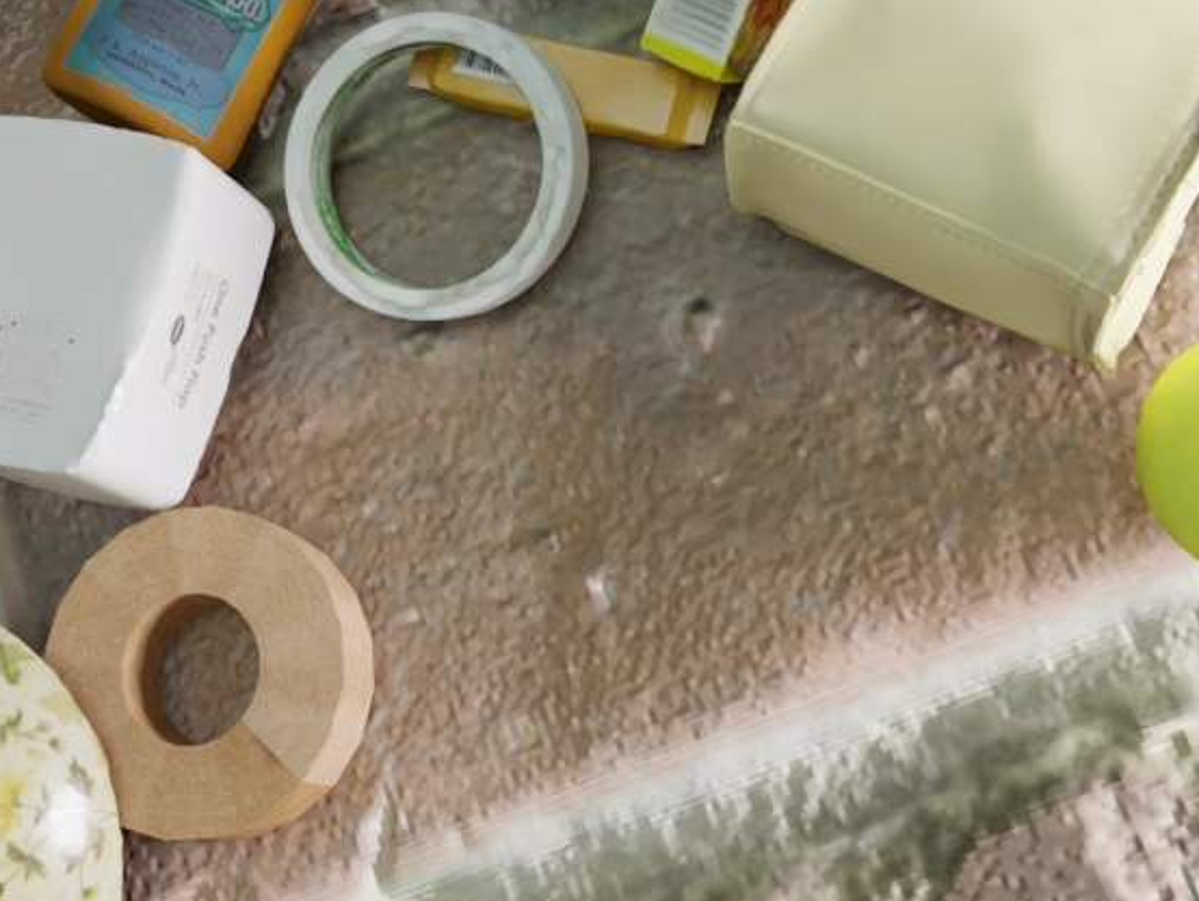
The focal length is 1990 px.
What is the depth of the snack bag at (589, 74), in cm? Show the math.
Opposite edges: (412, 58), (714, 113)
Real span ~ 9.5 cm
Apparent span = sqrt((714 - 412)**2 + (113 - 58)**2) = 307 px
Depth = focal length * real span / apparent span = 1990 * 9.5 / 307 = 61.6 cm
